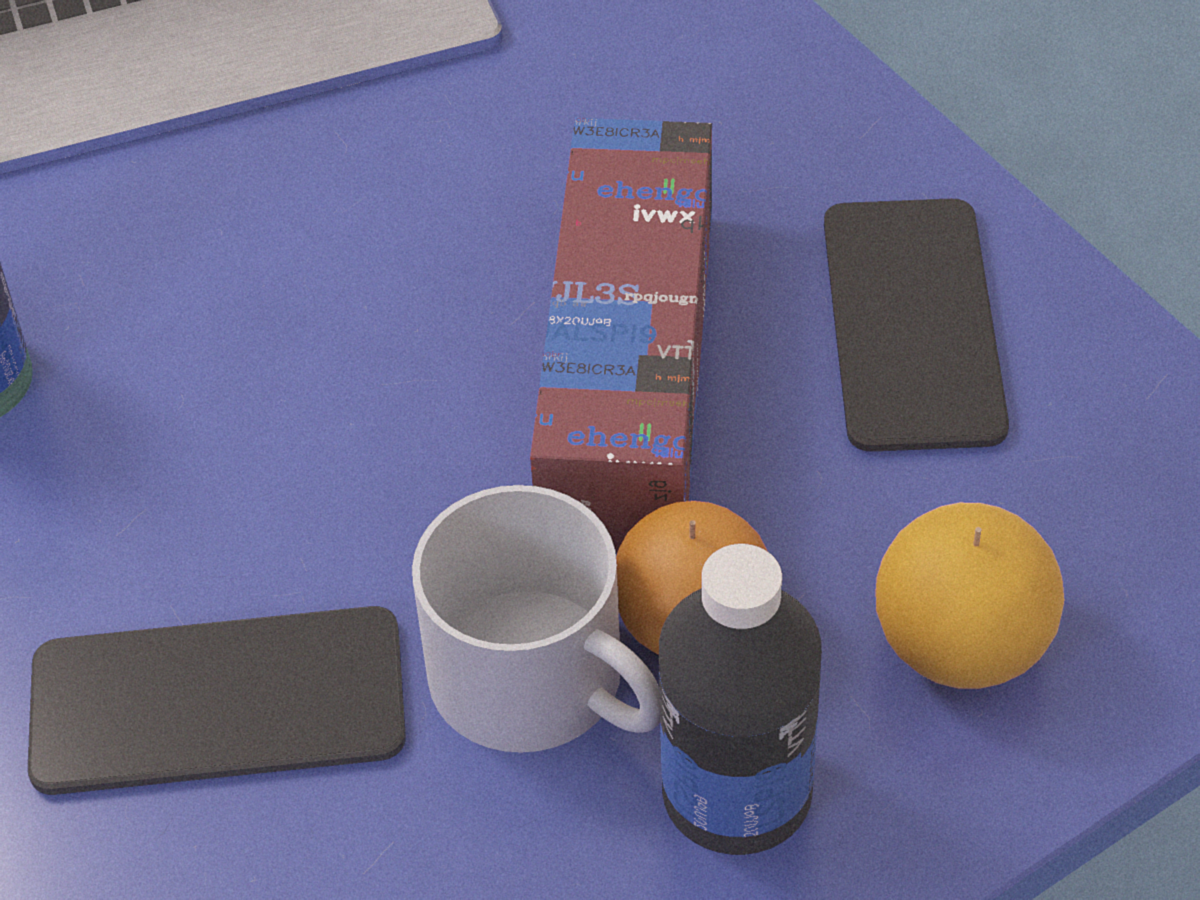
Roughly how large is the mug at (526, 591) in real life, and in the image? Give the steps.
Actual size ~ 11.3 cm
Endpoints: (508, 486), (554, 746)
Apparent size = sqrt((554 - 508)**2 + (746 - 486)**2) = 264 px
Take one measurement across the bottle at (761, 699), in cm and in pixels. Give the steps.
Actual size ~ 6.2 cm
Endpoints: (660, 699), (818, 699)
Apparent size = 818 - 660 = 158 px
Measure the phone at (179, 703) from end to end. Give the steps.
Actual size ~ 16.1 cm
Endpoints: (29, 719), (401, 681)
Apparent size = sqrt((401 - 29)**2 + (719 - 681)**2) = 374 px
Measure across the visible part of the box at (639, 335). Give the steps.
Actual size ~ 7.0 cm
Endpoints: (547, 328), (701, 341)
Apparent size = sqrt((701 - 547)**2 + (341 - 328)**2) = 155 px
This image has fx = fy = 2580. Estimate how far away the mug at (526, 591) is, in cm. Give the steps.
Distance from the camera = focal length * actual size / apparent size = 2580 * 11.3 / 264 = 110.4 cm
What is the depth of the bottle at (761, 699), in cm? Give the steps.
Distance from the camera = focal length * actual size / apparent size = 2580 * 6.2 / 158 = 101.2 cm
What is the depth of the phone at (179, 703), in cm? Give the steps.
Distance from the camera = focal length * actual size / apparent size = 2580 * 16.1 / 374 = 111.1 cm
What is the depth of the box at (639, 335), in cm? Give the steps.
Distance from the camera = focal length * actual size / apparent size = 2580 * 7.0 / 155 = 116.5 cm
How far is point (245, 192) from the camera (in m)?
1.32
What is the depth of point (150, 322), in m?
1.27
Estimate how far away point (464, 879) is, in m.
1.07
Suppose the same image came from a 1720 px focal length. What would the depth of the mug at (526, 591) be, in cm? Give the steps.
Distance from the camera = focal length * actual size / apparent size = 1720 * 11.3 / 264 = 73.6 cm
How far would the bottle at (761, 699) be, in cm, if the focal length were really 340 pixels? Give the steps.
Distance from the camera = focal length * actual size / apparent size = 340 * 6.2 / 158 = 13.3 cm
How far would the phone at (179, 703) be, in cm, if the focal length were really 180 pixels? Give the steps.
Distance from the camera = focal length * actual size / apparent size = 180 * 16.1 / 374 = 7.7 cm
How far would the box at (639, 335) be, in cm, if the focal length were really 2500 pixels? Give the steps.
Distance from the camera = focal length * actual size / apparent size = 2500 * 7.0 / 155 = 112.9 cm
